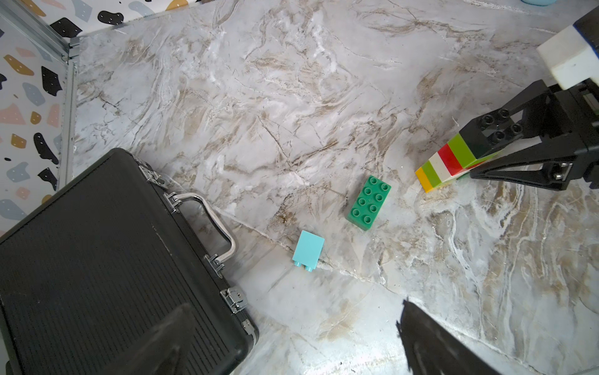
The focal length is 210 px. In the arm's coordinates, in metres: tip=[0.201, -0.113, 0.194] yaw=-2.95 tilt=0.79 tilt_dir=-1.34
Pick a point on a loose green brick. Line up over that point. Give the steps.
Loose green brick: at (369, 202)
Spot straight below the gripper: (301, 285)
Error right in the image ~ 0.091 m
Error up in the image ~ 0.096 m
Image right, in the arm's axes = (cos(yaw), sin(yaw)) = (cos(-2.95), sin(-2.95)) = (-0.982, -0.190)
Image up, in the arm's axes = (-sin(yaw), cos(yaw)) = (0.190, -0.982)
Move = error right * image right + error up * image up = 0.091 * (-0.982, -0.190) + 0.096 * (0.190, -0.982) = (-0.071, -0.112) m
Goal = tip + move = (0.201, -0.113) + (-0.071, -0.112) = (0.130, -0.225) m
Length of the move = sqrt((-0.071)**2 + (-0.112)**2) = 0.133 m
Lined up before the move (within 0.02 m)? 0.133 >= 0.02, so no
